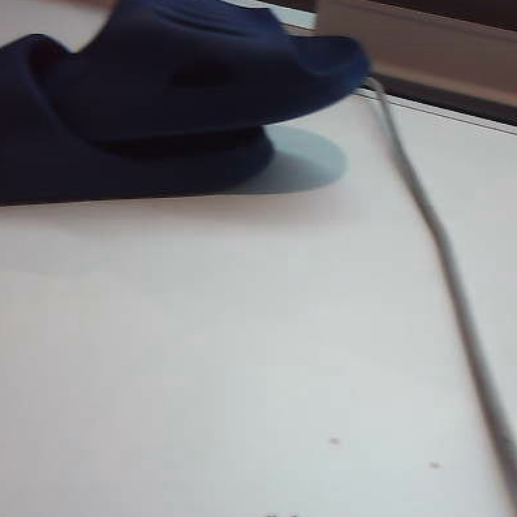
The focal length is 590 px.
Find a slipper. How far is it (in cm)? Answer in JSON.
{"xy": [180, 61], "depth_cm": 32.5}
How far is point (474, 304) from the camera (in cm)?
32.2
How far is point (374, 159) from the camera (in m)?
0.45
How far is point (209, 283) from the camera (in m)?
0.32
